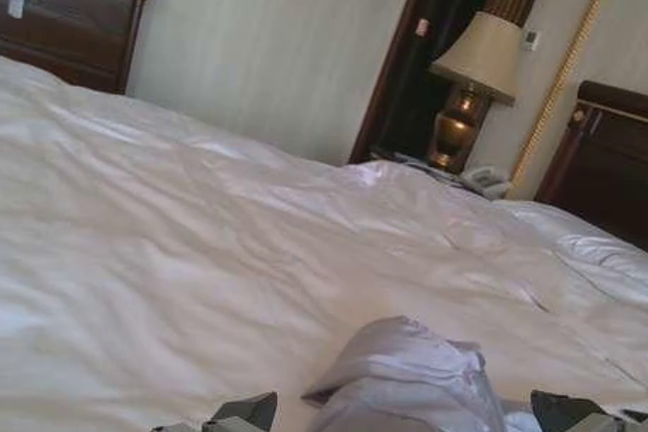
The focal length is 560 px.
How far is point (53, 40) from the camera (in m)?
2.490
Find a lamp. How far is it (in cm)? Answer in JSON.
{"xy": [481, 61], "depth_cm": 249.7}
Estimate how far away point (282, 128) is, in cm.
369.7
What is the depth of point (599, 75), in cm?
235.3
